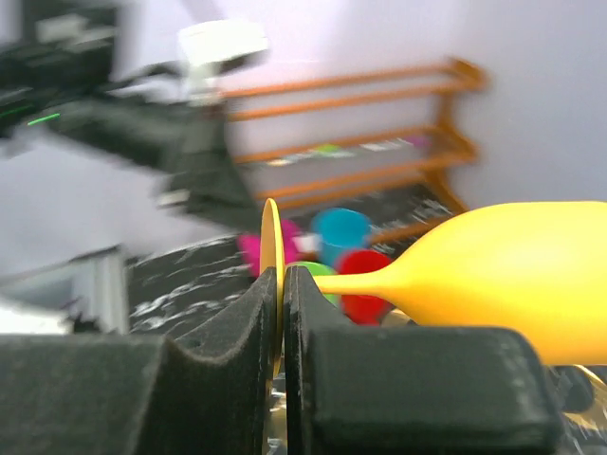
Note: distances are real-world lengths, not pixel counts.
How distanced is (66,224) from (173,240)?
7.97 inches

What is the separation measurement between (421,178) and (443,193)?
7.8 cm

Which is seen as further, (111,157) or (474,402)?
(111,157)

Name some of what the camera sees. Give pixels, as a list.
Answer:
- yellow wine glass [512, 279]

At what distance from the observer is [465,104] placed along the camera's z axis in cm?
75.0

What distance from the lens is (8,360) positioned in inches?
1.26

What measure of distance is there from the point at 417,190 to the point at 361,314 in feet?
1.558

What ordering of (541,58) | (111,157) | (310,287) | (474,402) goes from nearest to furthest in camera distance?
(474,402), (310,287), (111,157), (541,58)

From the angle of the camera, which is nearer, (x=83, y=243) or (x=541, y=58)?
(x=541, y=58)

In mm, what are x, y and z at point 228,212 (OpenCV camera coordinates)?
(-62, -15, 303)

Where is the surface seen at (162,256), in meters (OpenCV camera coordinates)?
(-0.295, 0.053, 0.777)

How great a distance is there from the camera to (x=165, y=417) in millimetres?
40

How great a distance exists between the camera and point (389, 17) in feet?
2.185

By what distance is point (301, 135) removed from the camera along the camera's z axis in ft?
2.505

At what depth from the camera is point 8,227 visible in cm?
67.4

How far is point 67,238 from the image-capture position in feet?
2.404

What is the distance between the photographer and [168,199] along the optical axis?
0.927ft

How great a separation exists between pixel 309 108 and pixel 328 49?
0.351 feet
